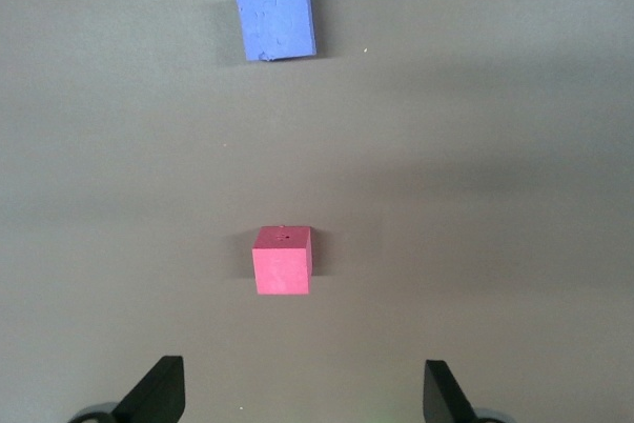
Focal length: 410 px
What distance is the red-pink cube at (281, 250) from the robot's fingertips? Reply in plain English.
The red-pink cube at (281, 250) is 29.0 cm away.
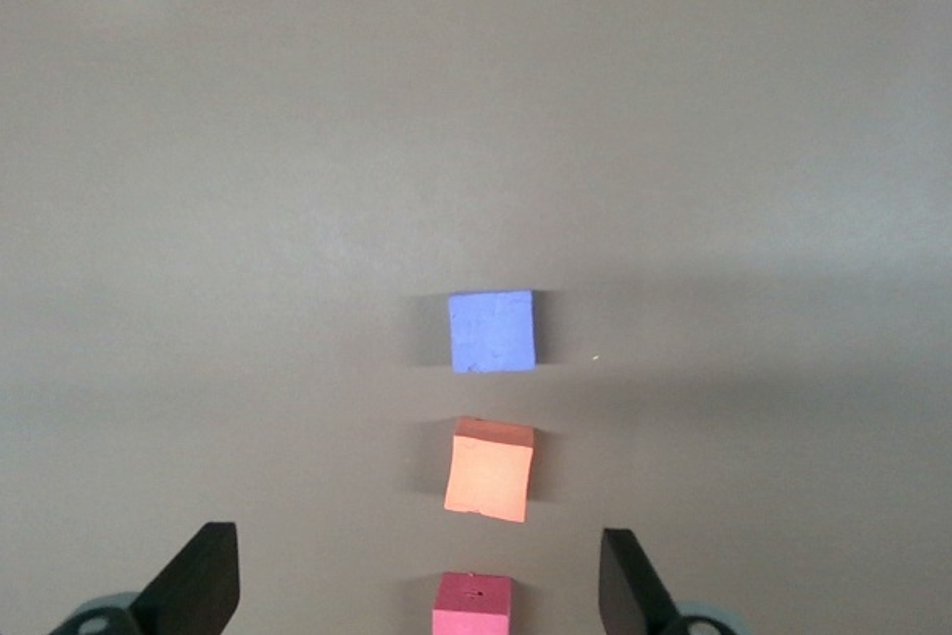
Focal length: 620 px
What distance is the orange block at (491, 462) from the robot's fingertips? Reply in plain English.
The orange block at (491, 462) is 30.5 cm away.
